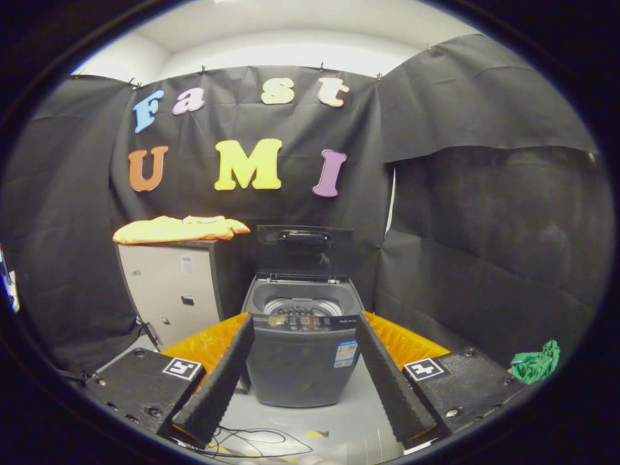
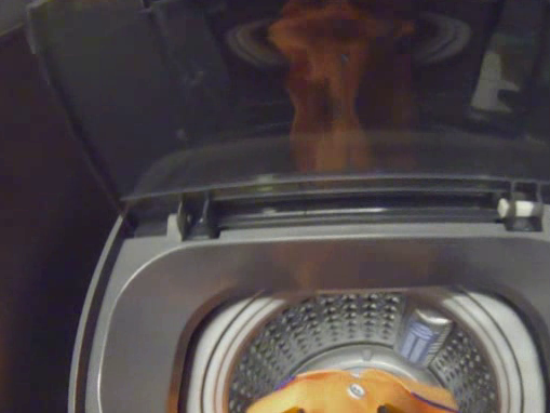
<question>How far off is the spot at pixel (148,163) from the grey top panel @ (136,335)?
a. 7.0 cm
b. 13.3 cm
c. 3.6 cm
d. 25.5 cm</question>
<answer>b</answer>
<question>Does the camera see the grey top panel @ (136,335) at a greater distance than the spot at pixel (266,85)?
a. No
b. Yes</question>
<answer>b</answer>
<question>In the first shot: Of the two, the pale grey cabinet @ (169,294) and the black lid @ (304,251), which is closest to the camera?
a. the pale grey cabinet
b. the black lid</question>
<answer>a</answer>
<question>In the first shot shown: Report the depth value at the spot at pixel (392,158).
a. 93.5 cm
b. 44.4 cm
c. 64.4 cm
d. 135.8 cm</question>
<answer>a</answer>
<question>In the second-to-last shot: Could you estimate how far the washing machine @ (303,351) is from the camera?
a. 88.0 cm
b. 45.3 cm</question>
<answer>b</answer>
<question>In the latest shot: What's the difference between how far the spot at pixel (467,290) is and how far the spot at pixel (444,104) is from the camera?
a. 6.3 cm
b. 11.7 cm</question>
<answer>a</answer>
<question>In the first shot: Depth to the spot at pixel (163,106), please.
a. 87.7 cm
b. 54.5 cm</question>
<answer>a</answer>
